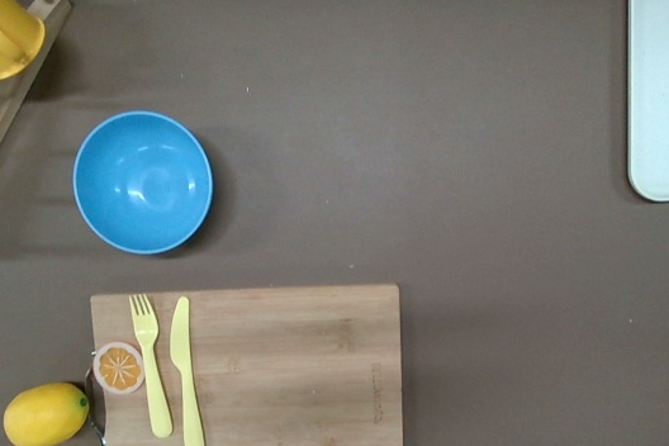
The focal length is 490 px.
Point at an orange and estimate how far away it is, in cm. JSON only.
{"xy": [119, 363], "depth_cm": 52.6}
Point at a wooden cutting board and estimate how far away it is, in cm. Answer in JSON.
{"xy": [299, 364], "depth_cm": 52.7}
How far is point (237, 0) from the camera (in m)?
0.500
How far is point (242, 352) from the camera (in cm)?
52.7
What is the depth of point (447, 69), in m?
0.505
